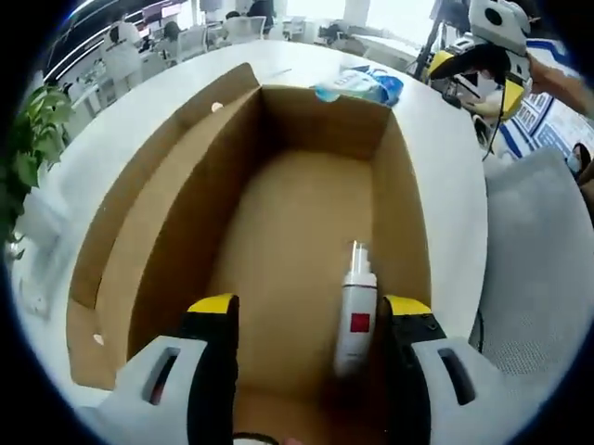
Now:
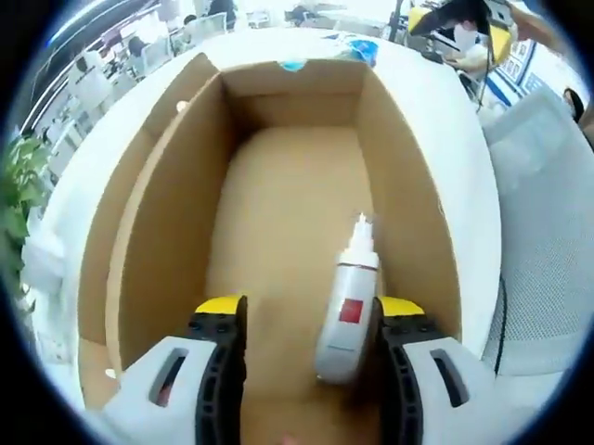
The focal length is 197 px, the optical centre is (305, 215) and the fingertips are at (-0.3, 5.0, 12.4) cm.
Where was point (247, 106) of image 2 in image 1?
[278, 122]
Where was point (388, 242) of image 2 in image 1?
[383, 271]
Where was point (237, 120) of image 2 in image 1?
[265, 132]
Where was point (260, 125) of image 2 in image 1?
[286, 143]
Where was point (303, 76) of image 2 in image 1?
[334, 108]
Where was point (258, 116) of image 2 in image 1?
[286, 134]
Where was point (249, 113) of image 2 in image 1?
[278, 129]
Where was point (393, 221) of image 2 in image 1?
[388, 253]
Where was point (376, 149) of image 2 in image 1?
[384, 189]
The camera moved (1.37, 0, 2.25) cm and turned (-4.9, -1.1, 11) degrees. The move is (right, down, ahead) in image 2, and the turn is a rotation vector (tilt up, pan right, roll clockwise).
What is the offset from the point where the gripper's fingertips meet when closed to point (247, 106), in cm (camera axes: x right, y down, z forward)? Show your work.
Same point in image 1: (278, 122)
Lens distortion: too large to triangulate
Depth by eye ≈ 18.8 cm
Right of the camera ≈ -6.5 cm
Down from the camera ≈ -12.1 cm
From the fingertips = (right, down, depth) − fingertips = (-6.5, -12.1, 18.8) − (-0.3, 5.0, 12.4) = (-6.2, -17.1, 6.4) cm
If I closed now, would that point be between the fingertips? no
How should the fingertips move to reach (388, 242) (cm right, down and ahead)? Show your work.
Same point in image 1: (383, 271)
Lens distortion: small
Without the rotation = (383, 271) rotated by (4.9, 1.1, -11) degrees = (394, 238)
Disparity in x = 394 − 388 = 6 px, too small to triangulate
Depth by eye ≈ 14.0 cm
Right of the camera ≈ 6.3 cm
Down from the camera ≈ 2.1 cm
From the fingertips = (right, down, depth) − fingertips = (6.3, 2.1, 14.0) − (-0.3, 5.0, 12.4) = (6.6, -2.9, 1.6) cm
If I closed now, would that point be between the fingertips? no
